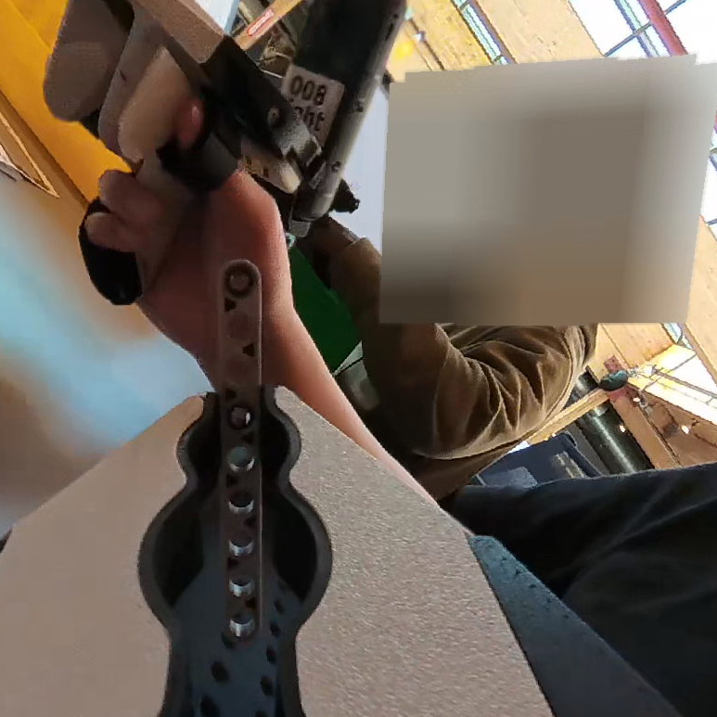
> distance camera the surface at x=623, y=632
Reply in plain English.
Looks like 35.1 cm.
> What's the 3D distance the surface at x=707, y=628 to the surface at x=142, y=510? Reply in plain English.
I'd say 31.5 cm.
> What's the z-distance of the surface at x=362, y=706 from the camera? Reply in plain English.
Somewhere near 7.0 cm.
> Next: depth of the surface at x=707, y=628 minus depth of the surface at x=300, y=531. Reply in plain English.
Estimated 23.7 cm.
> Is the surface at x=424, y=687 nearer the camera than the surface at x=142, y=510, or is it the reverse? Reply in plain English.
The surface at x=424, y=687 is closer.
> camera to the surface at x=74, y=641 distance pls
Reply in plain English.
The camera is 7.4 cm from the surface at x=74, y=641.
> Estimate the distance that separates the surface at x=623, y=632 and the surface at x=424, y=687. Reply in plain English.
Estimated: 31.4 cm.
